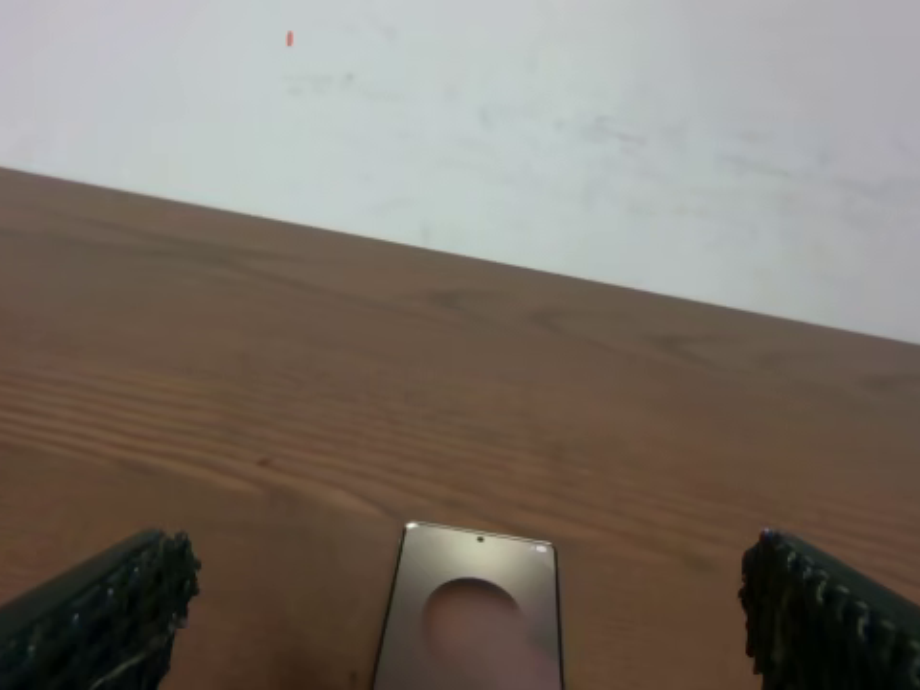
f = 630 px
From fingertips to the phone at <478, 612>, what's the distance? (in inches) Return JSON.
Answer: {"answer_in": 7.9}
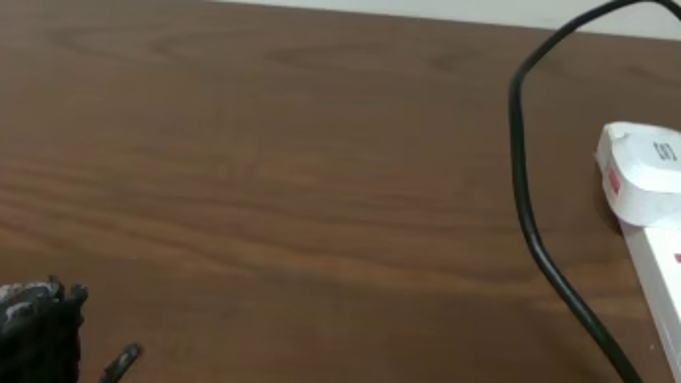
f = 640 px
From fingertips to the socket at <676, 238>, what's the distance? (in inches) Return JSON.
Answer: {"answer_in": 10.9}
